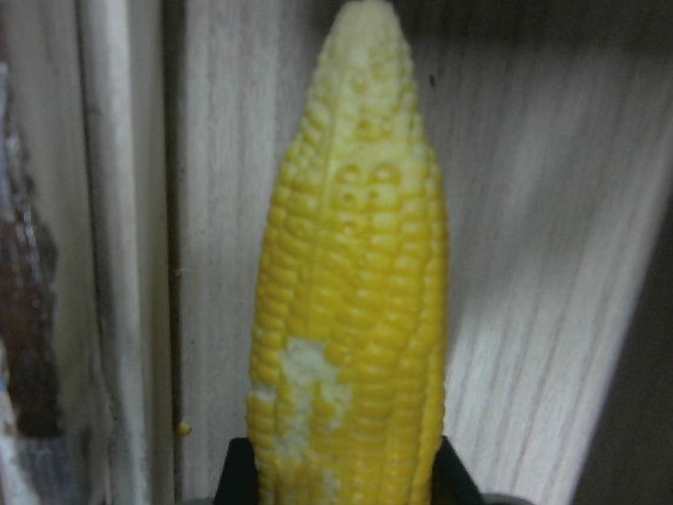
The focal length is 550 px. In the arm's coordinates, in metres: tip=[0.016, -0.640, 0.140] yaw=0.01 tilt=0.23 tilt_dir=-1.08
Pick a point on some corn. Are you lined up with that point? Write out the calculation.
Corn: at (347, 353)
Spot straight below the gripper: (337, 468)
Offset right in the image ≈ -0.002 m
Offset up in the image ≈ 0.051 m
Image right, in the arm's axes = (cos(yaw), sin(yaw)) = (cos(0.01), sin(0.01)) = (1.000, 0.010)
Image up, in the arm's axes = (-sin(yaw), cos(yaw)) = (-0.010, 1.000)
Move = offset right * image right + offset up * image up = -0.002 * (1.000, 0.010) + 0.051 * (-0.010, 1.000) = (-0.003, 0.051) m
Target = tip + move = (0.016, -0.640) + (-0.003, 0.051) = (0.013, -0.589) m
Distance to move = sqrt((-0.003)^2 + 0.051^2) = 0.051 m
Lined up (within 0.02 m)? 0.051 >= 0.02, so no
